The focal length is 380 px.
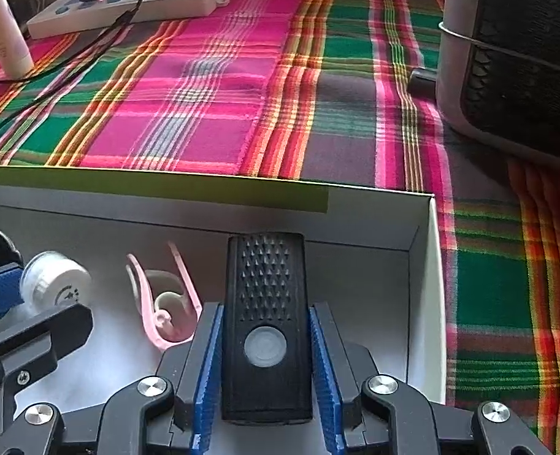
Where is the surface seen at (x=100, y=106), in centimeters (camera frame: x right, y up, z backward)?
(-12.5, 8.4, -23.2)

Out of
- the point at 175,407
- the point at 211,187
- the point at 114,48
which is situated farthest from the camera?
the point at 114,48

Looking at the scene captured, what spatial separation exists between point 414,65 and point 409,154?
100 mm

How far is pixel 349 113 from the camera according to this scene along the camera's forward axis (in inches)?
8.22

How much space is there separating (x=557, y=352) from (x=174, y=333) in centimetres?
15.2

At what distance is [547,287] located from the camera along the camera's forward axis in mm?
136

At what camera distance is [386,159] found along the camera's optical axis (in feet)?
0.607

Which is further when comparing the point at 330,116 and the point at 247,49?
the point at 247,49

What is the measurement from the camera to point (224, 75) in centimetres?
23.9

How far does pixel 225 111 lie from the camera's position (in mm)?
215

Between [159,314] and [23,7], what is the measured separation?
0.599m

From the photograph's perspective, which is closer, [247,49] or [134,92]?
[134,92]

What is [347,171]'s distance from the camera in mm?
181

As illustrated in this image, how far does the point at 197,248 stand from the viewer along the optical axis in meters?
0.157

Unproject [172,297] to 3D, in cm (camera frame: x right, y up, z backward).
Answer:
(-3.8, -2.5, -12.9)

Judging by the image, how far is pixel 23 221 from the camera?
0.173 m

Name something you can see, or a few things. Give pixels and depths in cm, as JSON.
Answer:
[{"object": "heater", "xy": [548, 53], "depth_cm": 12.6}, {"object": "black light", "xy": [265, 325], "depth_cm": 11.3}]

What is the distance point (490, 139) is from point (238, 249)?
14.5 cm
